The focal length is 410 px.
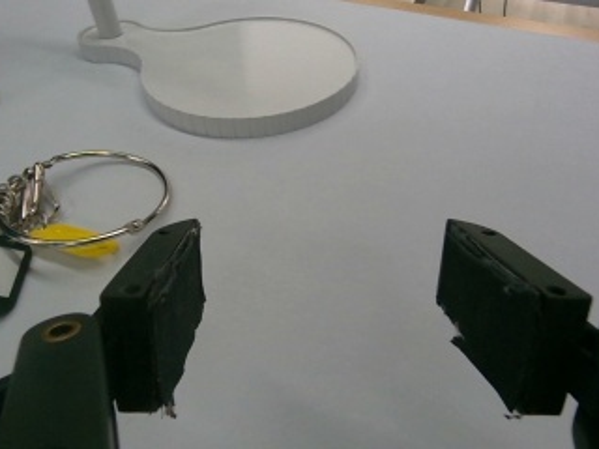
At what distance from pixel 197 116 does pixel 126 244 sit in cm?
10.2

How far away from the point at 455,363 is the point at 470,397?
0.014 m

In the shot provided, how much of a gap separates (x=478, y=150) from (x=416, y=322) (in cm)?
13.4

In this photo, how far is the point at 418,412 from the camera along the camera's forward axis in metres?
0.155

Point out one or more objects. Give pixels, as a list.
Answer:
- key ring (66, 212)

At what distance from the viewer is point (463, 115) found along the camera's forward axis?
28.5 cm

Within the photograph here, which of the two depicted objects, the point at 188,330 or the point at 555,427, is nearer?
the point at 188,330

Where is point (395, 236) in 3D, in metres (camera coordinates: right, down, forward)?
(0.050, 0.006, 0.214)

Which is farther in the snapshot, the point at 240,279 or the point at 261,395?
the point at 240,279

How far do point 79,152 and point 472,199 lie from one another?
241 mm

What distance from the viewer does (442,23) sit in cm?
38.8

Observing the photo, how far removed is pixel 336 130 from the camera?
0.275 m

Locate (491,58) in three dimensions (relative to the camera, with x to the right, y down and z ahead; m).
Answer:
(0.158, -0.137, 0.339)

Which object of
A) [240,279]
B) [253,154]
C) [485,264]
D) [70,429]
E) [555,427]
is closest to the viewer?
[70,429]

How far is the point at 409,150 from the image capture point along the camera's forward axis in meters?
0.260

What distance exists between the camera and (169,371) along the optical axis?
7.5 centimetres

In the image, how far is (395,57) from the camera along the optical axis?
344 millimetres

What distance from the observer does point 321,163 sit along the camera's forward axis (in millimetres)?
253
